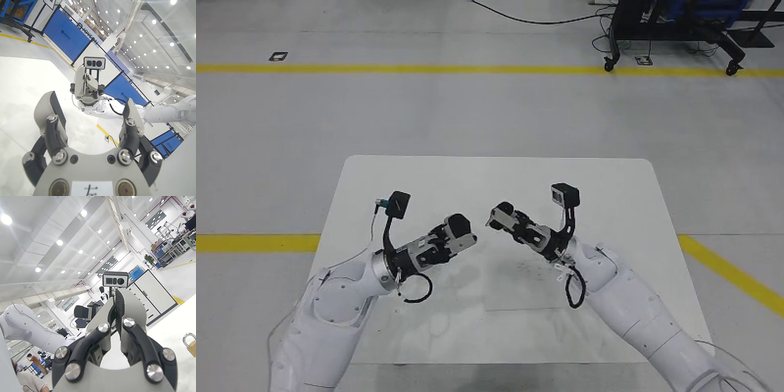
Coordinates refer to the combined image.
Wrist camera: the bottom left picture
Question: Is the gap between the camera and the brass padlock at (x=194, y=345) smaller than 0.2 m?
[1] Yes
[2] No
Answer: 2

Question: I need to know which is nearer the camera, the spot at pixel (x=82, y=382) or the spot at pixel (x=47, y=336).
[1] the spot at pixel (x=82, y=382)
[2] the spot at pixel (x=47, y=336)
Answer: 1

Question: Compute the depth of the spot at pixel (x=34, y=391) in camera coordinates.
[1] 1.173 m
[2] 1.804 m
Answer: 1

